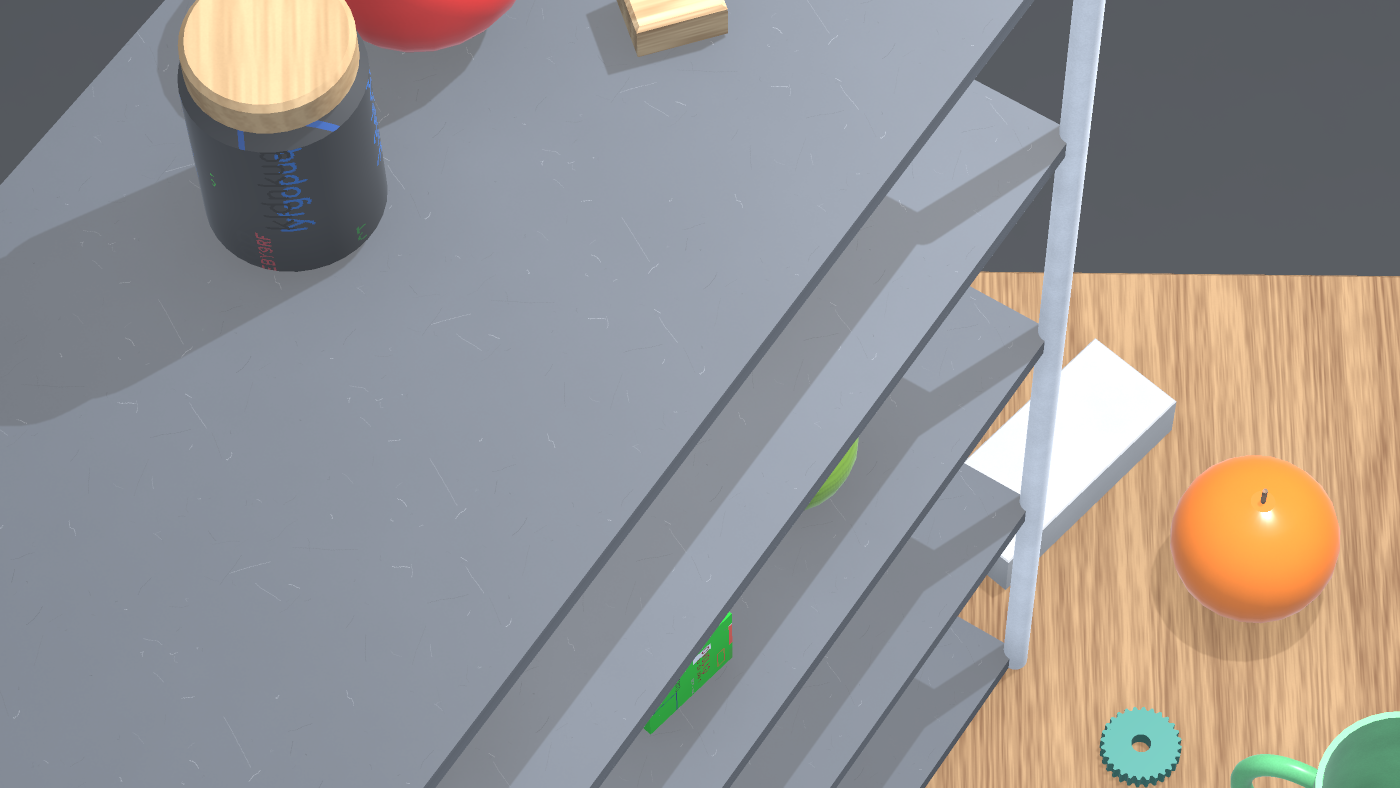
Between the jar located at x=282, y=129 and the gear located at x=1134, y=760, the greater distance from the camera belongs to the gear.
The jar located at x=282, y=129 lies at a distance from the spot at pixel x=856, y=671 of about 2 feet.
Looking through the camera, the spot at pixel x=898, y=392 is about 5 feet away.
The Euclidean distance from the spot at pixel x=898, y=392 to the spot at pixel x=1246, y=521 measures 1 foot.
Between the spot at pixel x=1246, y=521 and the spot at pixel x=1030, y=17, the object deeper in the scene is the spot at pixel x=1030, y=17.
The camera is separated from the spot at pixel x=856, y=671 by 6 feet.
